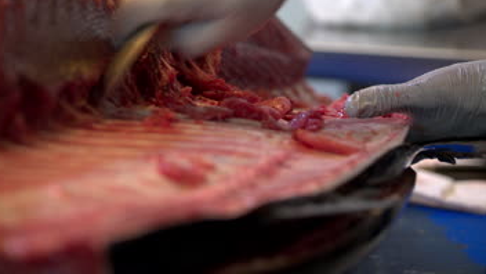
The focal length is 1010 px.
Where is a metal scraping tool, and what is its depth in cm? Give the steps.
Pixel: (129, 54)
Endpoints: (105, 92), (151, 24)
Apparent size = √((151 − 105)² + (92 − 24)²) = 82 px
True size ≈ 8.2 cm
Distance from the camera = focal length × true size ÷ apparent size = 1010 × 8.2 ÷ 82 = 101.0 cm
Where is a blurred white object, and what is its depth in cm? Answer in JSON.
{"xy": [459, 193], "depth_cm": 138.2}
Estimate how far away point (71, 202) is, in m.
0.783
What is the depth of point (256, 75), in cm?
142.3
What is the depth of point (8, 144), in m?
0.887
